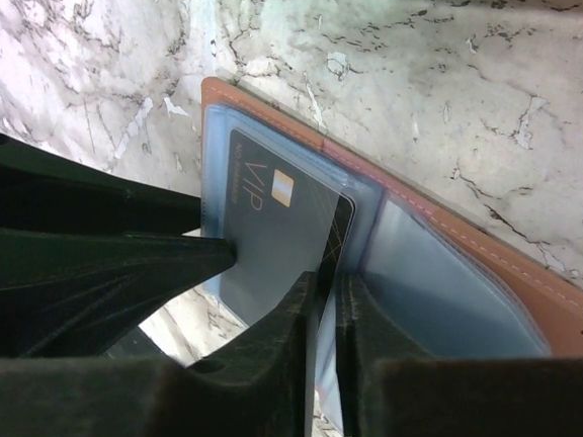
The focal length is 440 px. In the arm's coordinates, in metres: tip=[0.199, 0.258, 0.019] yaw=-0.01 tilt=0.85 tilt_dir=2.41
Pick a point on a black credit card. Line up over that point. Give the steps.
Black credit card: at (288, 215)
Spot straight below the gripper: (346, 272)
Error right in the picture ≈ -0.018 m
Error up in the picture ≈ 0.019 m
Picture right, in the arm's axes = (cos(yaw), sin(yaw)) = (cos(-0.01), sin(-0.01)) = (1.000, -0.010)
Picture up, in the arm's axes = (-sin(yaw), cos(yaw)) = (0.010, 1.000)
Move = error right × picture right + error up × picture up = -0.018 × (1.000, -0.010) + 0.019 × (0.010, 1.000) = (-0.018, 0.019) m
Target = tip + move = (0.199, 0.258) + (-0.018, 0.019) = (0.181, 0.277) m
Distance to move = √((-0.018)² + 0.019²) = 0.026 m
Lined up to begin with (within 0.02 m)? 0.026 ≥ 0.02, so no
